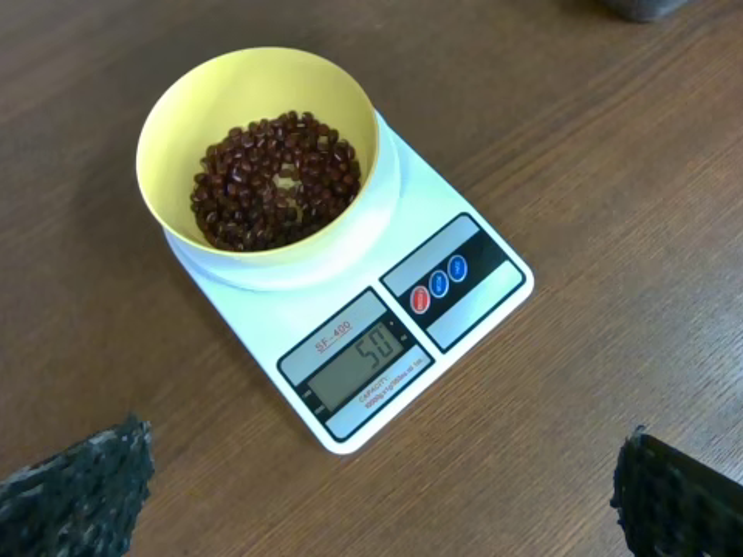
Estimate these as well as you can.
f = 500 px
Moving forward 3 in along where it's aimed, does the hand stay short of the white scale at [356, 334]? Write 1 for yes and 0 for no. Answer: 1
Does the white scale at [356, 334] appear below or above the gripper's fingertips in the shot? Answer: Above.
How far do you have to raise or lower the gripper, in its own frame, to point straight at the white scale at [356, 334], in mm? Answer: Down 77 mm.
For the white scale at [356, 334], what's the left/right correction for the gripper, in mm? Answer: Left 19 mm.
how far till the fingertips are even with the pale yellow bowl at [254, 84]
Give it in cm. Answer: 22.9 cm.
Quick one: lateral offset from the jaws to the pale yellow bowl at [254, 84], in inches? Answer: Left 3.0 in.
